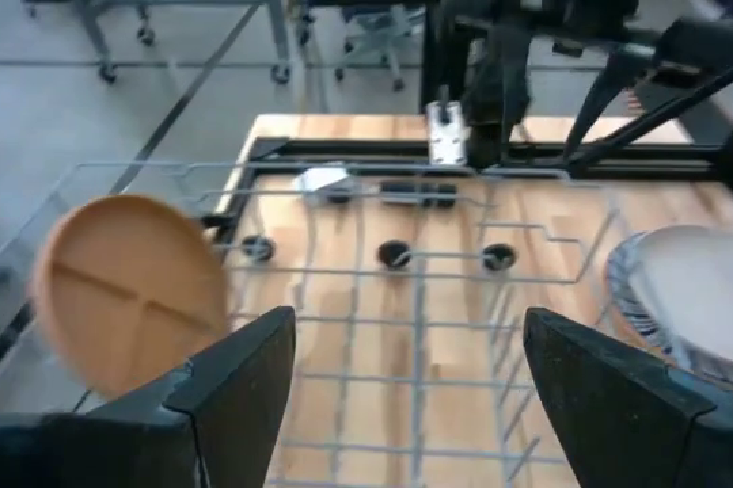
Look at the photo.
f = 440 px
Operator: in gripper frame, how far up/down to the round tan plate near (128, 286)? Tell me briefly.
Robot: Go 95 millimeters down.
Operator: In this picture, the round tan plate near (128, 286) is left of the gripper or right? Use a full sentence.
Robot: Relative to my fingers, the round tan plate near (128, 286) is on my left.
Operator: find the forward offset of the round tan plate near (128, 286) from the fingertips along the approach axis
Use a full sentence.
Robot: Depth-wise, along the approach, the round tan plate near (128, 286) lies in front of the fingers by 225 millimeters.
